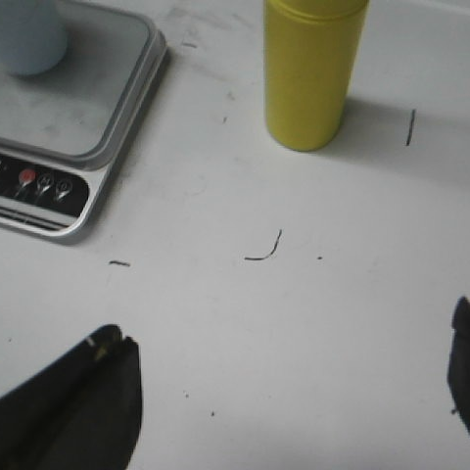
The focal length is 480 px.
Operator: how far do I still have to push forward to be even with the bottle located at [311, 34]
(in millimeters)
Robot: 200
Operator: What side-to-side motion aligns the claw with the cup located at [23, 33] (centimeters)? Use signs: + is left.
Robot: +18
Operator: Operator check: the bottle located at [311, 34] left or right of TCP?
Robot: right
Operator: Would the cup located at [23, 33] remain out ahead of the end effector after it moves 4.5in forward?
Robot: yes
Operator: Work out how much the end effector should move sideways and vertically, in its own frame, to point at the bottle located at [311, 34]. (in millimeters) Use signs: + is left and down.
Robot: -13, -75
